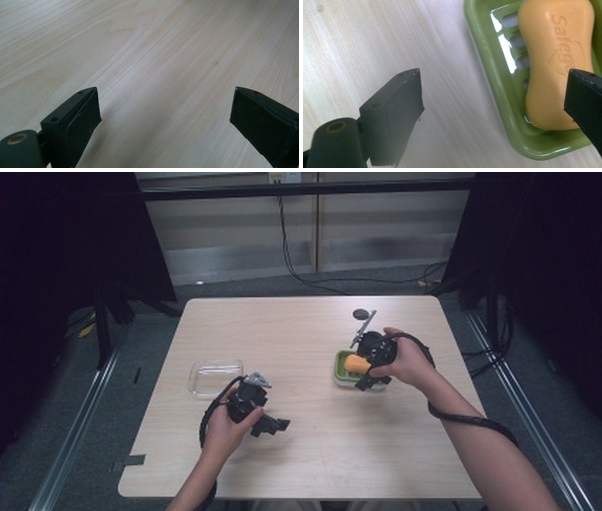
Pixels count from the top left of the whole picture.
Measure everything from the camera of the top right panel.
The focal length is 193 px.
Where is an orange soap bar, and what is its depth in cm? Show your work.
Position in the image: (556, 54)
Opposite edges: (529, 60), (591, 60)
Size in pixels = 591 − 529 = 62 px
True size ≈ 3.9 cm
Distance from the camera = focal length × true size / size in pixels = 193 × 3.9 / 62 = 12.1 cm
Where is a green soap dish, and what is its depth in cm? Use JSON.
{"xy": [484, 45], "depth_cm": 12.5}
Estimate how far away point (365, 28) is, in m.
0.16
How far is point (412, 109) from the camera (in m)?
0.09
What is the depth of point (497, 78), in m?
0.13
